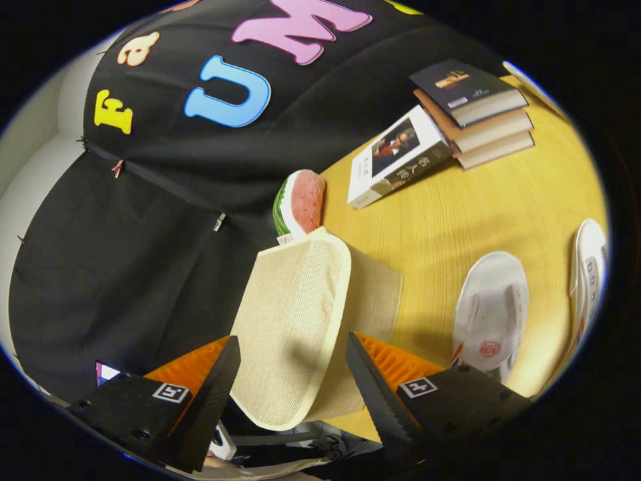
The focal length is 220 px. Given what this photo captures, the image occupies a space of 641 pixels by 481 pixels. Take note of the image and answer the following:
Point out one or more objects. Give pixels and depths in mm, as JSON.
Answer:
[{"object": "storage box", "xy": [377, 294], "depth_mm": 259}, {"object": "watermelon-slice toy", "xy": [302, 200], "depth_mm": 582}, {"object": "table", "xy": [447, 213], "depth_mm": 310}]

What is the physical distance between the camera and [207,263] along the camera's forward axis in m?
0.98

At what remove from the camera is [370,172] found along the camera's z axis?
0.44 metres

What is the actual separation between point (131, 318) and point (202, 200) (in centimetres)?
77.2

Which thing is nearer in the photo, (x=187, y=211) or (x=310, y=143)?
(x=310, y=143)

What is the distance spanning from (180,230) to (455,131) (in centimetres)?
115.2

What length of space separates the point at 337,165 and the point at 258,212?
52.9 cm

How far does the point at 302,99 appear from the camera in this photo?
0.56m

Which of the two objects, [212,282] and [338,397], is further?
[212,282]

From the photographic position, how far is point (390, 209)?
42.3 centimetres

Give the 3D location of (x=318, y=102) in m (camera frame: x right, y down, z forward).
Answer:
(0.011, -0.502, 0.566)

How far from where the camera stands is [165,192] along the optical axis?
0.93 meters

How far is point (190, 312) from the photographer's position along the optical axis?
85.5cm

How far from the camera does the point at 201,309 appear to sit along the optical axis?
892mm

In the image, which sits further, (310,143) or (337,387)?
(310,143)

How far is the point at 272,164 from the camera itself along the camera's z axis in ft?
2.67

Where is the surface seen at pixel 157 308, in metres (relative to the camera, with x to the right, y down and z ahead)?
(-0.742, 0.362, 0.762)

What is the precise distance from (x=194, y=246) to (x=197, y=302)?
1.071ft
